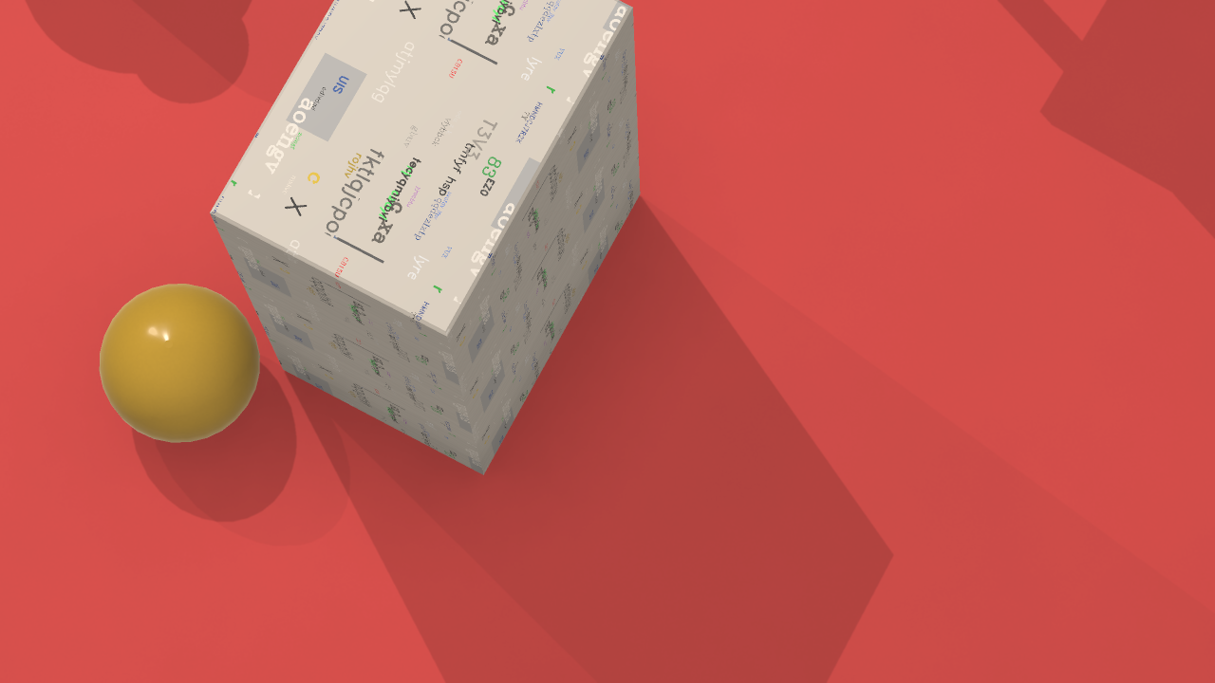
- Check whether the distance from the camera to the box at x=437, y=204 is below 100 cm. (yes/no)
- Yes
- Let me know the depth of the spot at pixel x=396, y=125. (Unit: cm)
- 82.0 cm
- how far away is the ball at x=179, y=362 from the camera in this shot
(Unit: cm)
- 92.6 cm
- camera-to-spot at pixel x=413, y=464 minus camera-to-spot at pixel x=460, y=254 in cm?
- 15.0 cm
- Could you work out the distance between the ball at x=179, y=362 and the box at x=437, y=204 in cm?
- 13.8 cm
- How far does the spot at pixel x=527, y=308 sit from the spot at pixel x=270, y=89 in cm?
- 13.5 cm
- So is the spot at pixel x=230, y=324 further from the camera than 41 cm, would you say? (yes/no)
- Yes
